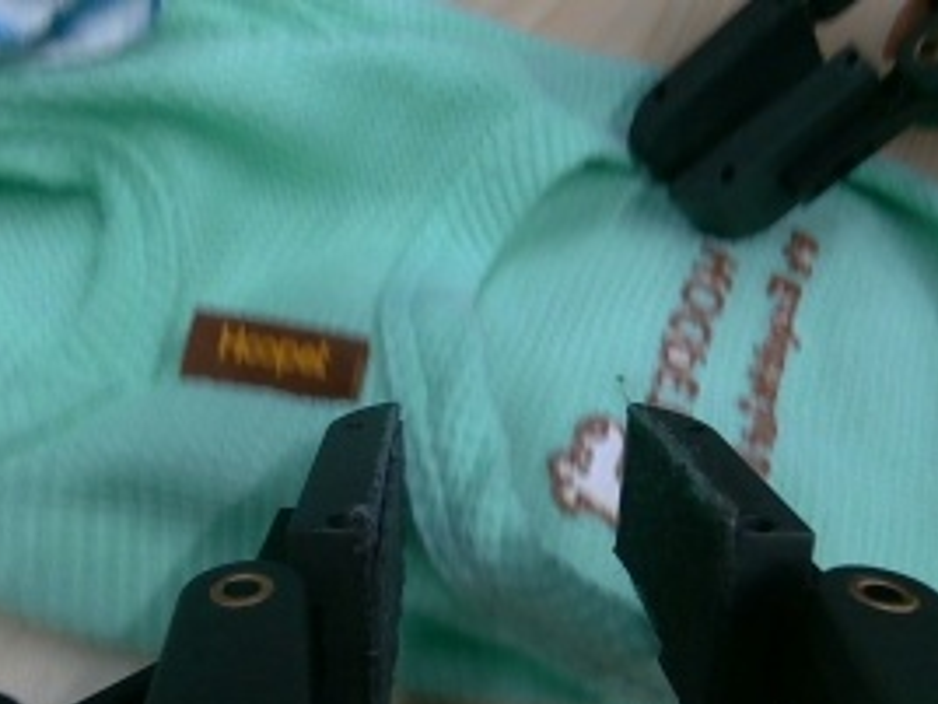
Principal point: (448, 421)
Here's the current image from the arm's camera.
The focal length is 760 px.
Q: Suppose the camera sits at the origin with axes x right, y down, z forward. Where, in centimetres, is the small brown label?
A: -3.1, -1.1, 11.8
